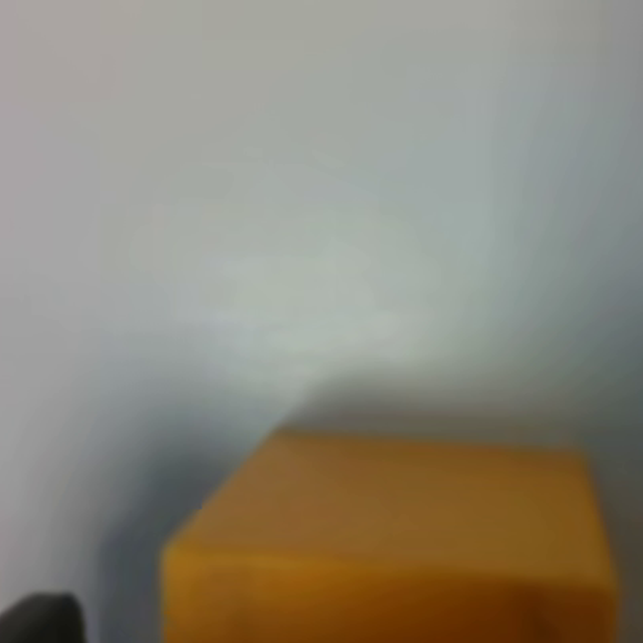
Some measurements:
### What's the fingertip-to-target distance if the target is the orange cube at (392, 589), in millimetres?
About 36 millimetres.

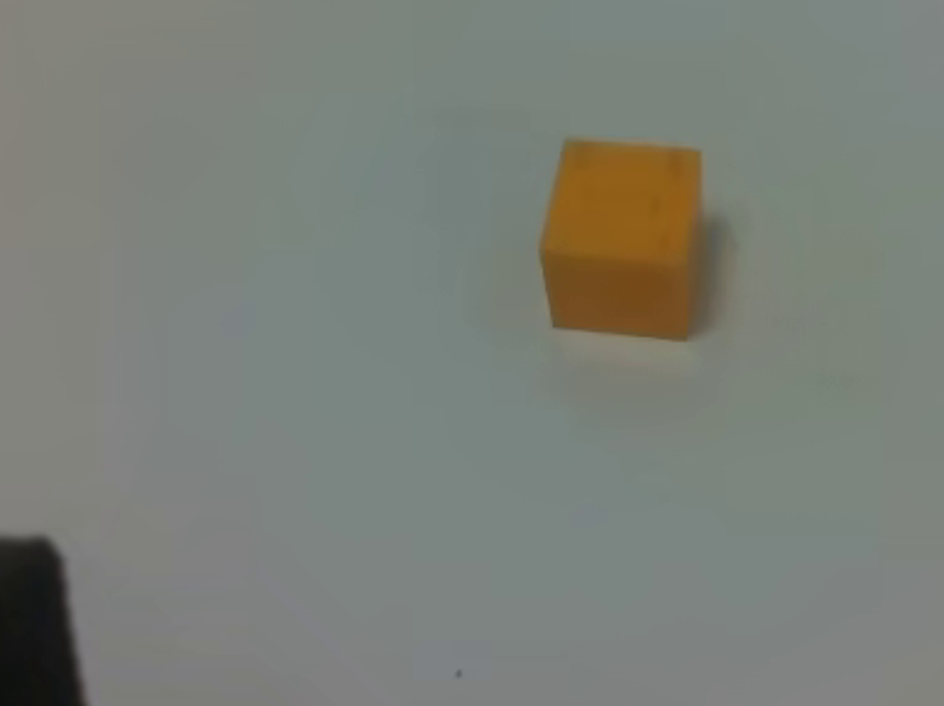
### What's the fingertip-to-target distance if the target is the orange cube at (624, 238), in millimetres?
About 271 millimetres.

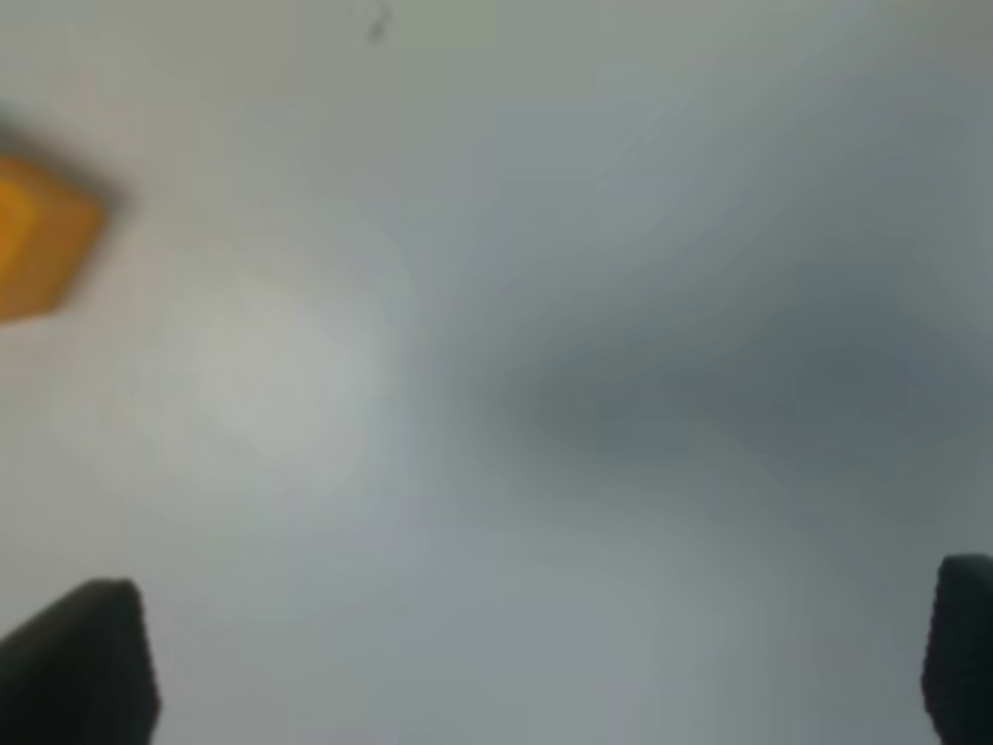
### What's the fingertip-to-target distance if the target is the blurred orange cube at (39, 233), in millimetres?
About 198 millimetres.

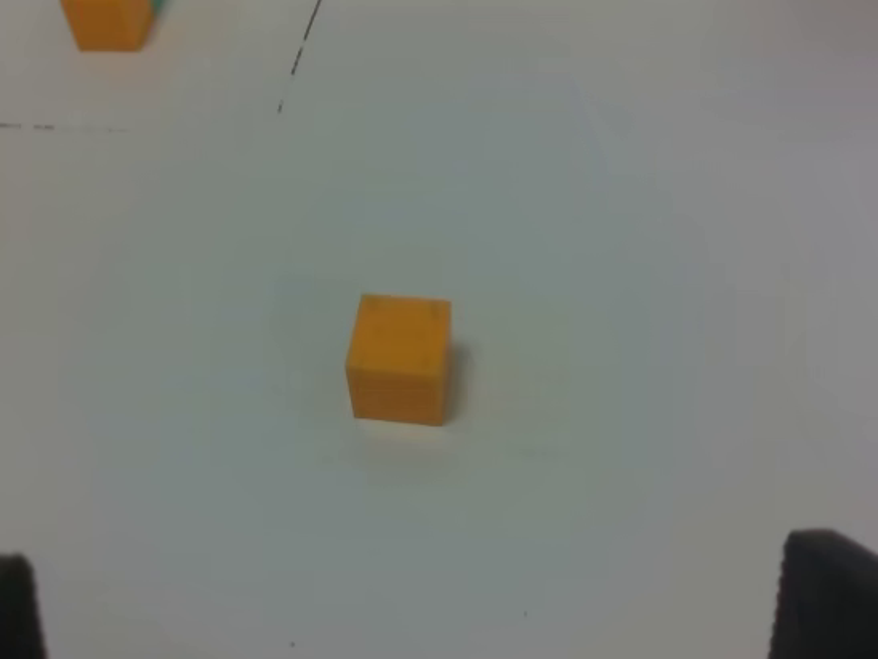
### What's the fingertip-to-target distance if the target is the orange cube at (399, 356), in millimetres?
About 272 millimetres.

